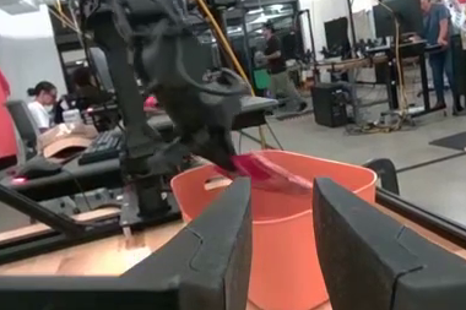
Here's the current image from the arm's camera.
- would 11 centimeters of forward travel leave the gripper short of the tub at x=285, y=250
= Yes
